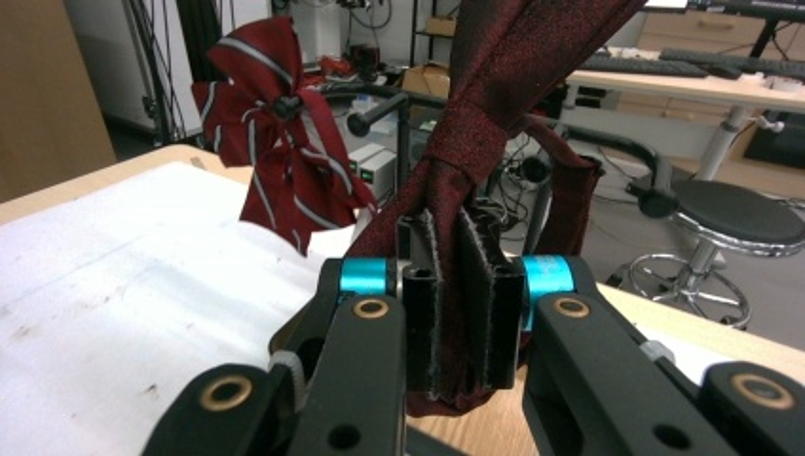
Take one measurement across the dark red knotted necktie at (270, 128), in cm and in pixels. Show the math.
Physical size ~ 12.4 cm
Edges: (227, 36), (318, 230)
Size in the image = sqrt((318 - 227)**2 + (230 - 36)**2) = 214 px
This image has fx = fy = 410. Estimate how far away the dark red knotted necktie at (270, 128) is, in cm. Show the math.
Distance from the camera = focal length * physical size / size in the image = 410 * 12.4 / 214 = 23.8 cm
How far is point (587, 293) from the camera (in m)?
0.078
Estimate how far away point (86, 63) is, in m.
1.899
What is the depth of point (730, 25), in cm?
183.5
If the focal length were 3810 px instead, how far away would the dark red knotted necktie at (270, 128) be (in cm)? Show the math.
Distance from the camera = focal length * physical size / size in the image = 3810 * 12.4 / 214 = 220.8 cm
